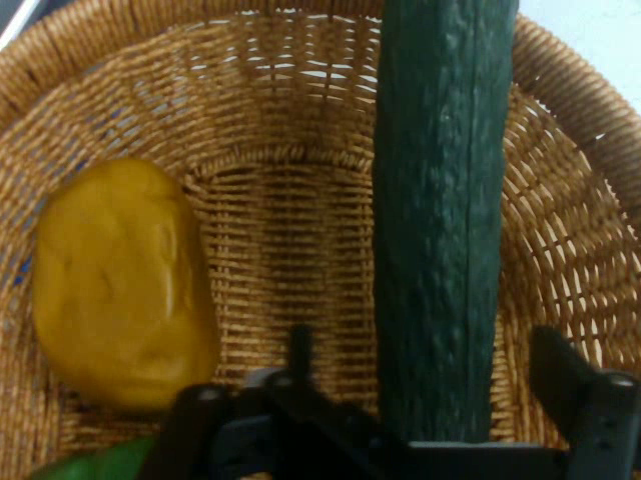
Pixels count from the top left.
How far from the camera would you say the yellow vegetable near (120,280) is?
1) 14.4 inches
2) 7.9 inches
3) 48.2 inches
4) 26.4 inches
2
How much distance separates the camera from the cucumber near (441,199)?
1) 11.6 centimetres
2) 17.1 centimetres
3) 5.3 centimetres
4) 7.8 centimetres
2
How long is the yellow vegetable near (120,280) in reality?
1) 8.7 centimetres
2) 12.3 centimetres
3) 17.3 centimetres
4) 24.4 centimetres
1
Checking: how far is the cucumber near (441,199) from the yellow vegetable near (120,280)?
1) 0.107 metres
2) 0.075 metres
1
